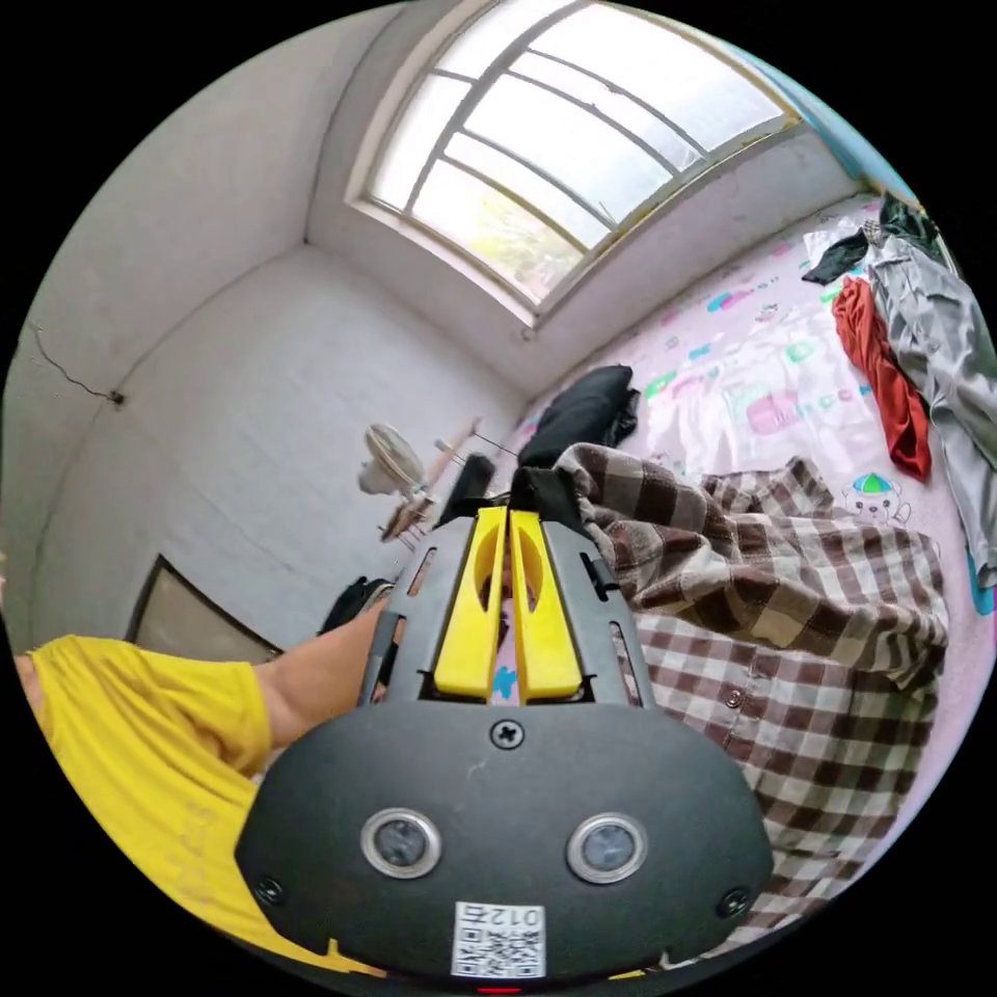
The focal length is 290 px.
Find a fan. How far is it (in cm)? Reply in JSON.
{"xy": [396, 465], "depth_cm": 88.3}
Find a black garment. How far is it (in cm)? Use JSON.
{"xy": [600, 406], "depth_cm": 88.0}
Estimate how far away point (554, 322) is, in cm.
169.8
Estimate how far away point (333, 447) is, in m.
1.630
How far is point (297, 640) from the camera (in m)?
1.442
